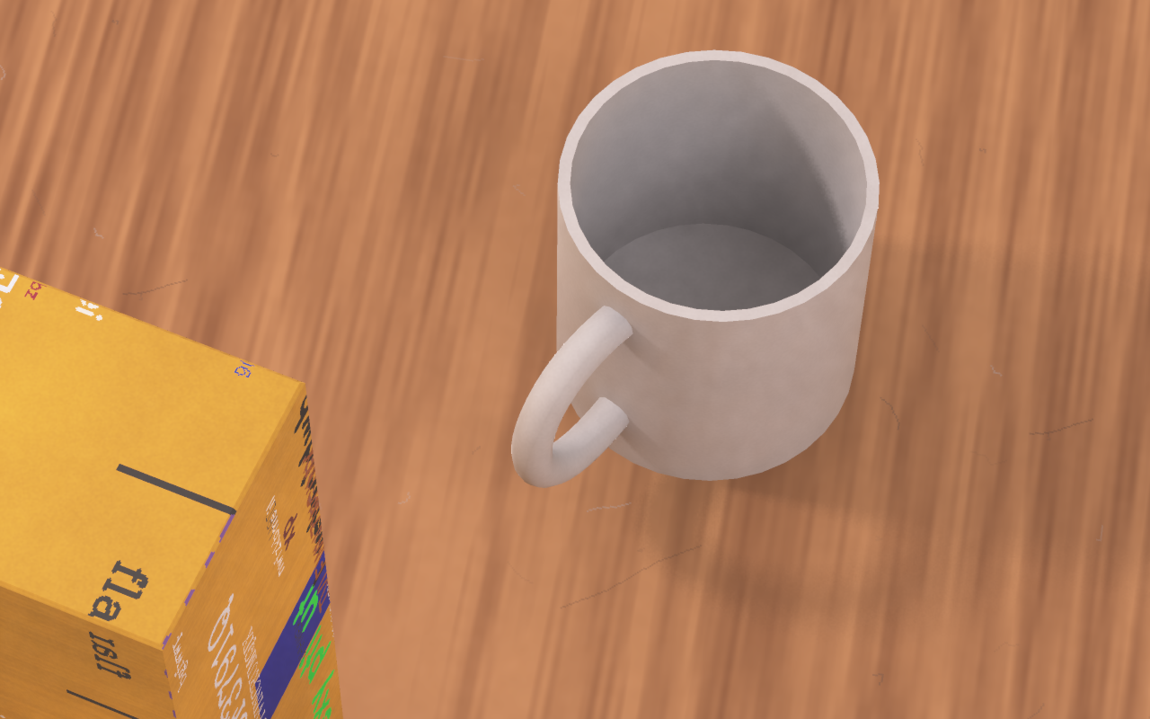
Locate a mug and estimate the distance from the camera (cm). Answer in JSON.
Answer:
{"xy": [705, 231], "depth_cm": 97.7}

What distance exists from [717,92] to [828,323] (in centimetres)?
6.9

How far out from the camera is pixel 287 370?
960 millimetres

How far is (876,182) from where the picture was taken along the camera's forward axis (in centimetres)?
89.5

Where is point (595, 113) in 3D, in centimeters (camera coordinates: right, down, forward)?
(0.5, -6.0, 90.4)

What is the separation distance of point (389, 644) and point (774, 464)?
109 mm

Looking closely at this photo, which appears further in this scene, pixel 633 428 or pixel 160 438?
pixel 633 428

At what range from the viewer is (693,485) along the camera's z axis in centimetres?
94.4

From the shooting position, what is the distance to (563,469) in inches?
35.91

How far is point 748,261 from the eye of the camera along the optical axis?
972 mm

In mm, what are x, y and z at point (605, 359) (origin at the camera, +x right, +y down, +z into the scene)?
(7, 0, 913)

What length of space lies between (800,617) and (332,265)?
15.8cm

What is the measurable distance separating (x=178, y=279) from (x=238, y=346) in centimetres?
2.6

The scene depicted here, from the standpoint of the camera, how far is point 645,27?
1.014 m

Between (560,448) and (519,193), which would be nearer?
(560,448)

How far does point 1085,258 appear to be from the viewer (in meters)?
0.979

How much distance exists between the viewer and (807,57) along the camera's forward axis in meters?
1.010

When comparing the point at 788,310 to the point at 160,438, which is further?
the point at 788,310
